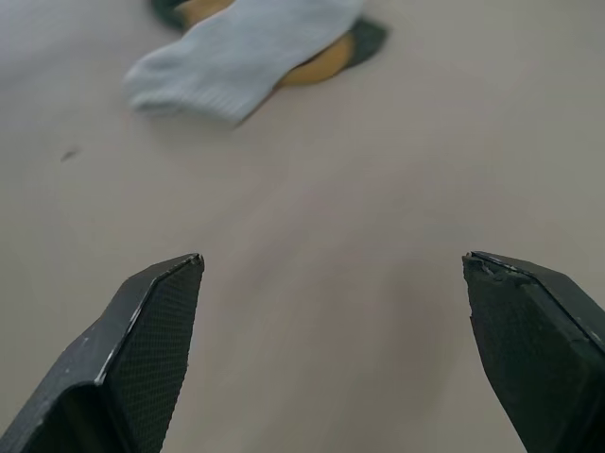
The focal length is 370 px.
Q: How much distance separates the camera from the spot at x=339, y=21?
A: 26.9 centimeters
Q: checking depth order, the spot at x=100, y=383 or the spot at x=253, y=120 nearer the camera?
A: the spot at x=100, y=383
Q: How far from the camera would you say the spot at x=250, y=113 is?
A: 24.3 centimeters
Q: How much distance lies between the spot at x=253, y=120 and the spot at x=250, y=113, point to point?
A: 0.6 centimeters
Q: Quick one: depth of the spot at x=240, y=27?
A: 25.7 centimeters
